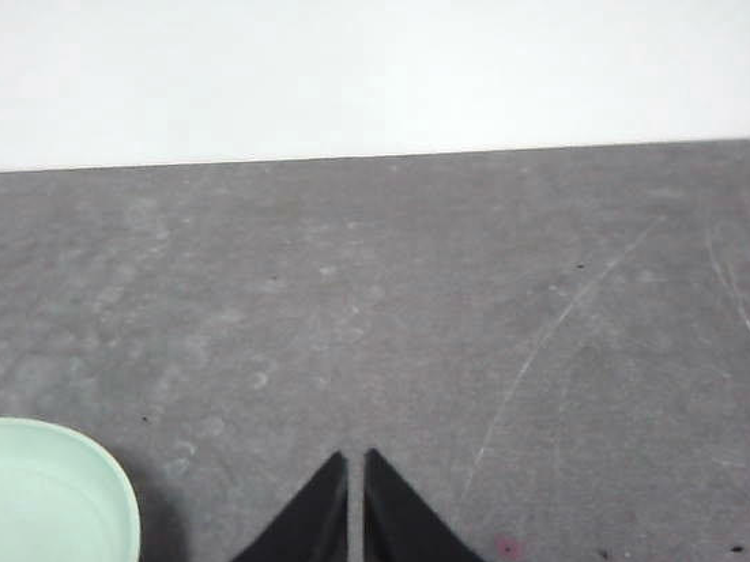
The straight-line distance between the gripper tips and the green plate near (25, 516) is 0.215 m.
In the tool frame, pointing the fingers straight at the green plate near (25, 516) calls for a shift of 0.145 m left and 0.105 m down.
